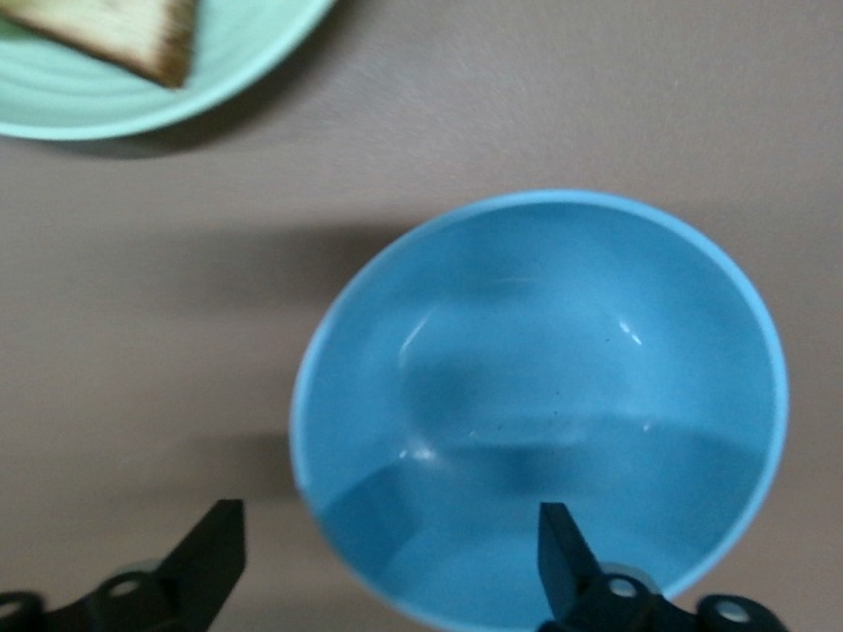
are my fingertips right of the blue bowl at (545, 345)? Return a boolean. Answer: false
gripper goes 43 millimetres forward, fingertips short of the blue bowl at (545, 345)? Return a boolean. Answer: false
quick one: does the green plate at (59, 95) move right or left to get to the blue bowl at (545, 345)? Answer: right
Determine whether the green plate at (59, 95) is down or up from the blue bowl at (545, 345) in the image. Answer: up
